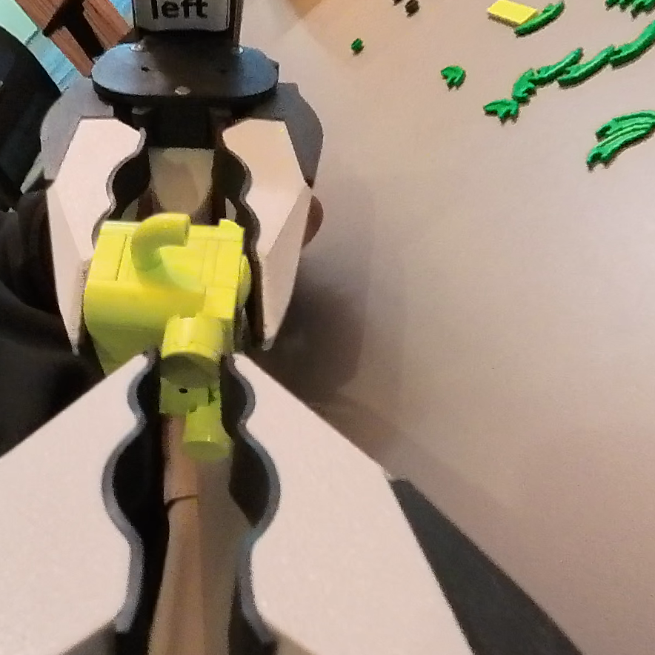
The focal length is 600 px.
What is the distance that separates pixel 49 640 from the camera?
0.192 feet

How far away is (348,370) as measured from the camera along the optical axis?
23.5 cm

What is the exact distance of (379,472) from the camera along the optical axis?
0.097 m

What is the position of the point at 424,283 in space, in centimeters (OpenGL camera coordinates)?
(3.3, 1.4, -24.5)

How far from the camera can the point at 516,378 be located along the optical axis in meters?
0.196

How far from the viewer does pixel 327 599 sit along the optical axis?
72 millimetres

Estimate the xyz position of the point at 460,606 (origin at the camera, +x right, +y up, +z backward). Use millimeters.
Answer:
(16, -35, -74)

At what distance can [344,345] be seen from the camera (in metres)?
0.245

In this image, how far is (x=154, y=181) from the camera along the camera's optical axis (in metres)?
0.238

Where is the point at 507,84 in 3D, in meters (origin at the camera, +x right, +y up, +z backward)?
(0.070, 0.099, -0.295)

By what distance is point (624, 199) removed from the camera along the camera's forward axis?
22.1 cm

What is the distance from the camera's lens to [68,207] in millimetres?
178
